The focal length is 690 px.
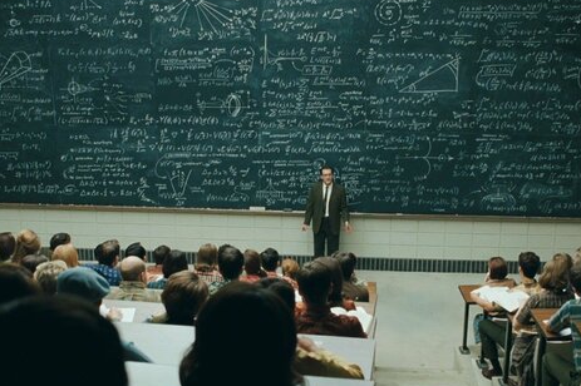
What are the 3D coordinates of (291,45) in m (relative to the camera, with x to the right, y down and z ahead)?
(0.01, -1.70, 7.97)

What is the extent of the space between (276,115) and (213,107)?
756 millimetres

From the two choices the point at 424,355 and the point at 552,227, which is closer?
the point at 424,355

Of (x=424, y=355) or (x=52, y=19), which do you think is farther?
(x=52, y=19)

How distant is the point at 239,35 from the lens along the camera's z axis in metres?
7.99

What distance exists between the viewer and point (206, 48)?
8053mm

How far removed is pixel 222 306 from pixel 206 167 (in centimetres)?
664

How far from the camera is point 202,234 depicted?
8.52m

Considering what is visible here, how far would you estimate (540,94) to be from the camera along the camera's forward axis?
26.0 feet

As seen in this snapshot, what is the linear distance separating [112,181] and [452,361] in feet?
15.0

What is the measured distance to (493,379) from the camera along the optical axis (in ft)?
17.6

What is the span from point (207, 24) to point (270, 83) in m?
1.00

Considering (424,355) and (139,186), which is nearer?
(424,355)

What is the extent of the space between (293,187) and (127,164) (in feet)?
6.72

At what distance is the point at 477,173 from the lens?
321 inches

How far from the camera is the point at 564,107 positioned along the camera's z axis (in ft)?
26.0

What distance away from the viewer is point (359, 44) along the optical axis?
7.94 metres

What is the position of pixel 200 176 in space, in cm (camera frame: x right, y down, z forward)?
(-110, -21, 836)

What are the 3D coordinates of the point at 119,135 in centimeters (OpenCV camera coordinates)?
(-208, -70, 835)

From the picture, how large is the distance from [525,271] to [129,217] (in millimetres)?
4940

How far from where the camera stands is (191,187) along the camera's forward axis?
840cm
